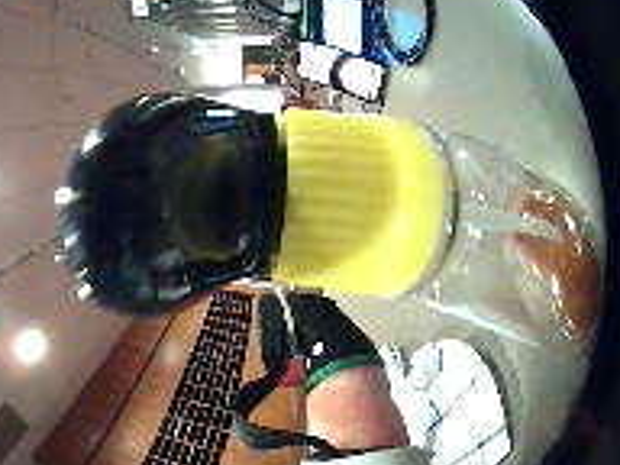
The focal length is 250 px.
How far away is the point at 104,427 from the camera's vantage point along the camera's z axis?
1.686 metres

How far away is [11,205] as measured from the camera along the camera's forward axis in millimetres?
939

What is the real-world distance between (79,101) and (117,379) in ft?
11.618

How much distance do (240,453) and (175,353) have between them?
5.622 feet

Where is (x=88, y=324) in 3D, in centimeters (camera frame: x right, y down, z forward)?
(-251.4, 116.3, 204.3)

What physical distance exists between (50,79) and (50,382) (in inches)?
127.57

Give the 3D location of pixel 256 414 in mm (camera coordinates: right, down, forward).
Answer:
(-420, 2206, 2622)

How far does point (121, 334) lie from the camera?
2831 mm

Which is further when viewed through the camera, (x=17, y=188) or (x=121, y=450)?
(x=121, y=450)

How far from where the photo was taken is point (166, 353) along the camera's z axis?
9.727ft

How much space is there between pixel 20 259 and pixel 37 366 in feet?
3.995

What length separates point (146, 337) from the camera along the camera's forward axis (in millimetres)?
3048

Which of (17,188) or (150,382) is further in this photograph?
(150,382)

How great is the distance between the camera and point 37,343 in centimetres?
121.2

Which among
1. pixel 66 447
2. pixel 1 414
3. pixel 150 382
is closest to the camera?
pixel 1 414

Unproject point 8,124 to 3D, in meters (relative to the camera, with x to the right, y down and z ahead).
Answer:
(-2.022, -0.929, 0.805)

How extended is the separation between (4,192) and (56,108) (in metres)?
0.972

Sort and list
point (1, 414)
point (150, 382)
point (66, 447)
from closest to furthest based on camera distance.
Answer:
point (1, 414) < point (66, 447) < point (150, 382)

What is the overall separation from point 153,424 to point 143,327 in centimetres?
167.3

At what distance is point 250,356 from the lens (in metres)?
3.418

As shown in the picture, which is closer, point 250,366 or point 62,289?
point 62,289

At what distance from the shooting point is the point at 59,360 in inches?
59.71

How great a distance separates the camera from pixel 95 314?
7.168 feet
